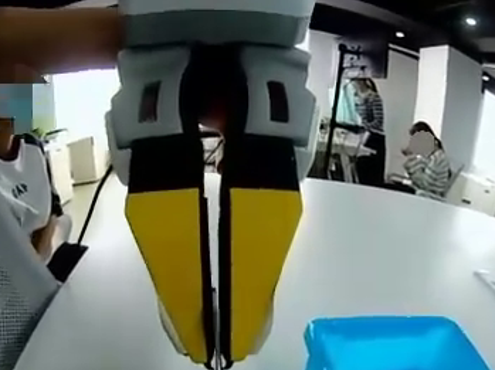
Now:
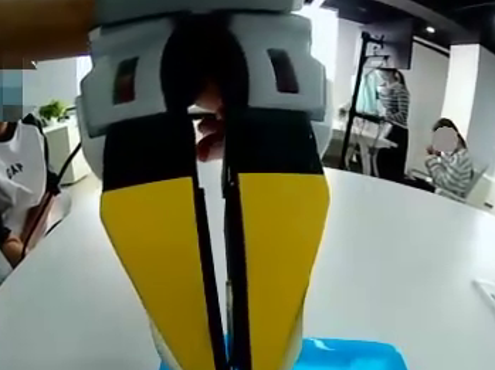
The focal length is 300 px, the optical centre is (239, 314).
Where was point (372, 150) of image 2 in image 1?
[352, 159]
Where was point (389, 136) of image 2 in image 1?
[367, 144]
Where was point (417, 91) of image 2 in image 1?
[389, 97]
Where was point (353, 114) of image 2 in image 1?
[334, 125]
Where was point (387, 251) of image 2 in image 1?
[402, 252]
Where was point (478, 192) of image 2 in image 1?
[456, 189]
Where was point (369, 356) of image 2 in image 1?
[426, 327]
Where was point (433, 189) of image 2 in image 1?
[413, 191]
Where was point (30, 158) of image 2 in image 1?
[34, 178]
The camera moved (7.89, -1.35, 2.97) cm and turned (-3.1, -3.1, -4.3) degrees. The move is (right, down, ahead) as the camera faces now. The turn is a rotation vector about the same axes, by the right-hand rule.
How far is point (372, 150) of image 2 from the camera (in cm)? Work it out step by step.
Match in image 1: (352, 159)
Lens distortion: too large to triangulate
Estimated depth ≈ 185.1 cm
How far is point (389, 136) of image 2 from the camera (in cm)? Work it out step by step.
Match in image 1: (367, 144)
Lens distortion: too large to triangulate
Estimated depth ≈ 177.4 cm
